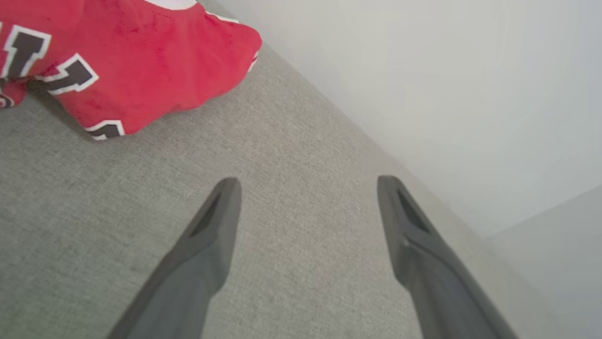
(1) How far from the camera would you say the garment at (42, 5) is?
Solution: 127 mm
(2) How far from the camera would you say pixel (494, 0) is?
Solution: 470 mm
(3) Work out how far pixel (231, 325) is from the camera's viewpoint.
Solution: 186 mm
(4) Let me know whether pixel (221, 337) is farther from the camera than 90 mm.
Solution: yes
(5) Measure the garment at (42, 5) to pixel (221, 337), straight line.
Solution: 166 mm
